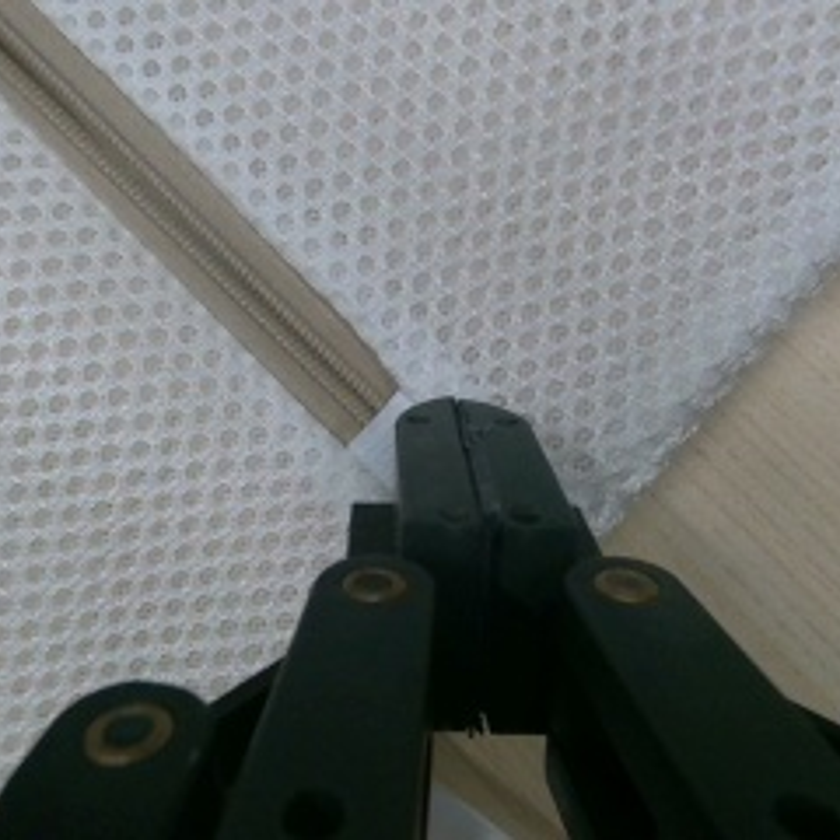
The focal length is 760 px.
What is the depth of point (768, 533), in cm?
10.5
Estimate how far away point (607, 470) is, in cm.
10.5
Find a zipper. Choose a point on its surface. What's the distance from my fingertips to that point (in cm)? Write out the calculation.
Where the fingertips would meet: pixel (451, 464), depth ~ 11.2 cm
Zipper: pixel (180, 194), depth ~ 12.1 cm
Ahead = object depth - fingertip depth = 12.1 - 11.2 = 0.9 cm
Right of the fingertips ~ -4.2 cm
Down from the fingertips ~ -4.3 cm
Straight-line distance = sqrt(ahead**2 + right**2 + down**2) = sqrt(0.9**2 + (-4.2)**2 + (-4.3)**2) = 6.1 cm
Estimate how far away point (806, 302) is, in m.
0.11
